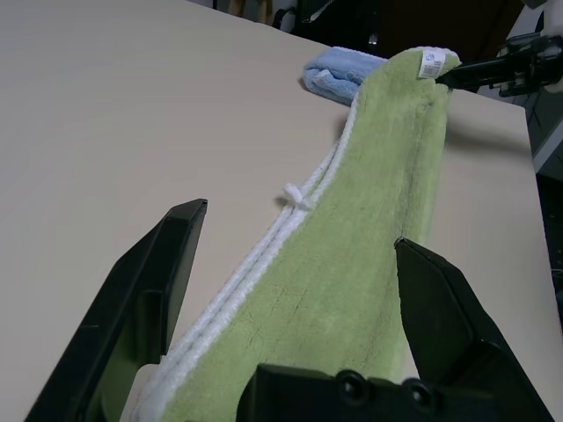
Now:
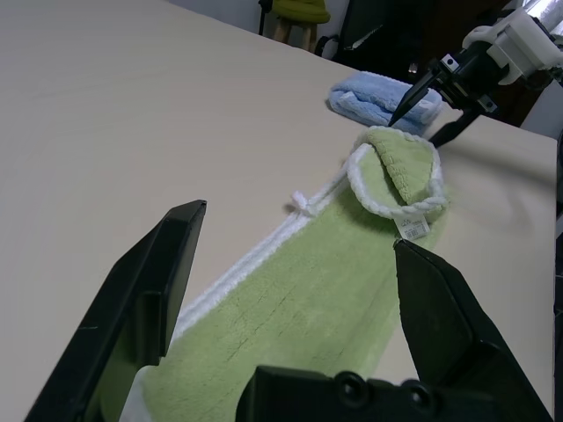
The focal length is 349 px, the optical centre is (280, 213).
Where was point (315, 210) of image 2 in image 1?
[311, 202]
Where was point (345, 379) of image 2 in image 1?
on the gripper
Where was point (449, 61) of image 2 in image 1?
moved
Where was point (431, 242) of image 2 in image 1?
[426, 223]
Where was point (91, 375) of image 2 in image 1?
on the gripper
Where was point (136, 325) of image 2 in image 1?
on the gripper
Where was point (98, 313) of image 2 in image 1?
on the gripper
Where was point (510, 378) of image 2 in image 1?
on the gripper
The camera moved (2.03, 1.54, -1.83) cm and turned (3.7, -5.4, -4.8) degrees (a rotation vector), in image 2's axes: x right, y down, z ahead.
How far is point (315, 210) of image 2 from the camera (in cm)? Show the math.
In image 1: (311, 202)
Lens distortion: small
Without the rotation = (311, 202) rotated by (-3.7, 5.4, 4.8) degrees = (344, 229)
Disparity in x = 344 - 315 = 29 px
Pixels from centre = 344 - 280 = 64 px
Depth = (focal length * move right - pixels from centre * move ahead) / disparity = (349 * 2.03 - 64 * (-1.83)) / 29 = (708.47 - (-117.12)) / 29 = 825.59 / 29 = 28.5 cm
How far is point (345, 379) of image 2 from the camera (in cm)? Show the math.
In image 1: it moves with the camera, so can't triangulate
Estimated depth ~ 6.1 cm
